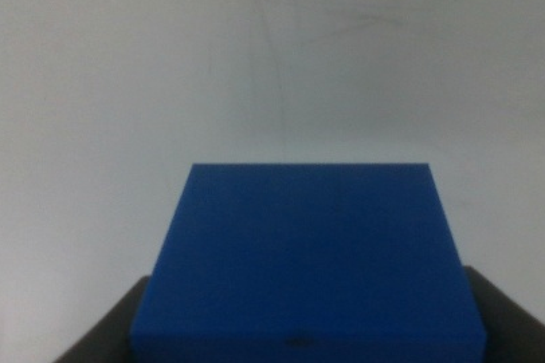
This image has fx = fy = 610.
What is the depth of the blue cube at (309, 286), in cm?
10.3
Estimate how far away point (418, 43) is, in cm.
15.5
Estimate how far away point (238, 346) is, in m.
0.09
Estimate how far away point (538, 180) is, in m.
0.17
